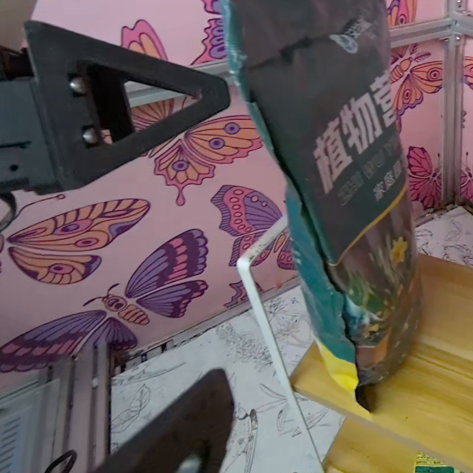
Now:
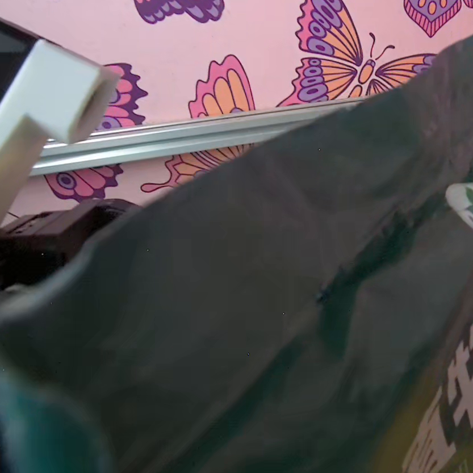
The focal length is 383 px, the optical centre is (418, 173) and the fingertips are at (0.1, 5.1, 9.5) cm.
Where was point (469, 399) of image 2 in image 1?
[355, 138]
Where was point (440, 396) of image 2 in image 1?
[338, 124]
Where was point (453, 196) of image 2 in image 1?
[333, 37]
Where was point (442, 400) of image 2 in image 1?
[339, 127]
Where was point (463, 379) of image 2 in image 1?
[350, 125]
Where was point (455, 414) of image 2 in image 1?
[349, 141]
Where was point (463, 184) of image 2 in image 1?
[338, 34]
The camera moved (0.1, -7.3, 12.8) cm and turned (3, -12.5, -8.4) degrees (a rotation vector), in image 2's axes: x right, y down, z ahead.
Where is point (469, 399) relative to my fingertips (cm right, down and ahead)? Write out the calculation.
Match in image 1: (355, 138)
Lens distortion: small
Without the rotation = (355, 138) rotated by (-3, 12.5, 8.4) degrees = (443, 156)
Shift in y = 156 - 399 = -243 px
Pixels from centre = 156 - 173 = -17 px
Depth = (focal length * move down - pixels from centre * move ahead) / shift = (383 * (-7.3) - (-17) * 12.8) / (-243) = (-2795.9 - (-217.6)) / (-243) = -2578.3 / (-243) = 10.6 cm
Right of the camera ~ 1.4 cm
Down from the camera ~ 5.8 cm
From the fingertips = (right, down, depth) - fingertips = (1.4, 5.8, 10.6) - (0.1, 5.1, 9.5) = (1.3, 0.7, 1.1) cm
Between the fingers? maybe
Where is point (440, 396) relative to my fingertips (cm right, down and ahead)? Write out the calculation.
Match in image 1: (338, 124)
Lens distortion: small, but non-square pixels can throw off triangulation
Depth by eye ~ 10.2 cm
Right of the camera ~ 0.6 cm
Down from the camera ~ 5.5 cm
From the fingertips = (right, down, depth) - fingertips = (0.6, 5.5, 10.2) - (0.1, 5.1, 9.5) = (0.5, 0.4, 0.7) cm
Between the fingers? yes
